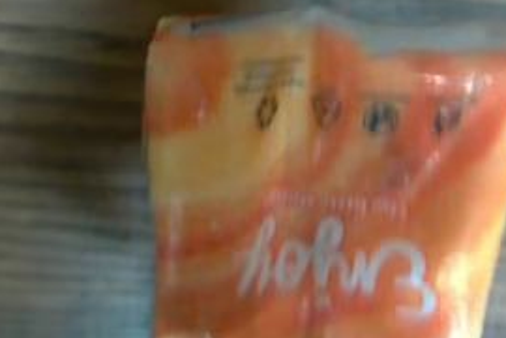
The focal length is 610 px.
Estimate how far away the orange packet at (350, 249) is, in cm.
8.6
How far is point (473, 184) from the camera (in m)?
0.08
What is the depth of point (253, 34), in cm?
8.0
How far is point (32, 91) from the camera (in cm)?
10.5
